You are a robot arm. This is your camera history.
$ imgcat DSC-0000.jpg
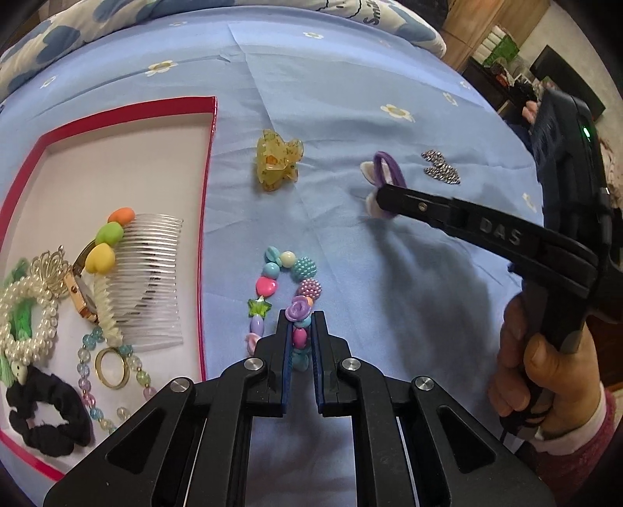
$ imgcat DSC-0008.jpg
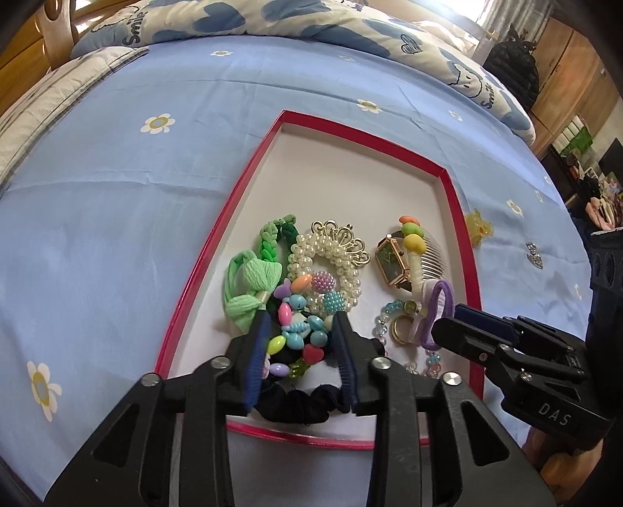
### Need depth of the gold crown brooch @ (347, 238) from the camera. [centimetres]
Relative to the camera, the gold crown brooch @ (347, 238) sits at a depth of 19.3 cm.

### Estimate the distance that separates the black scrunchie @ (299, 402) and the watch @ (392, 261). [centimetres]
As the crow flies, the black scrunchie @ (299, 402) to the watch @ (392, 261) is 12.1 cm.

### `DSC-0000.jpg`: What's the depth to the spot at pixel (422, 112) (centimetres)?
In camera coordinates, the spot at pixel (422, 112) has a depth of 30.0 cm.

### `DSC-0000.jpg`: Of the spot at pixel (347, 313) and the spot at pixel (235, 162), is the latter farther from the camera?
Yep

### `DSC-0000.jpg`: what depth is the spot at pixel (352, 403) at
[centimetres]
The distance from the camera to the spot at pixel (352, 403) is 6.7 cm.

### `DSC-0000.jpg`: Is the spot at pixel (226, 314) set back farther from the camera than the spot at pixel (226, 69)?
Nope

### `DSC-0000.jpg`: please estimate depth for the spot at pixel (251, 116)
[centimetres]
Seen from the camera, the spot at pixel (251, 116) lies at a depth of 19.6 cm.

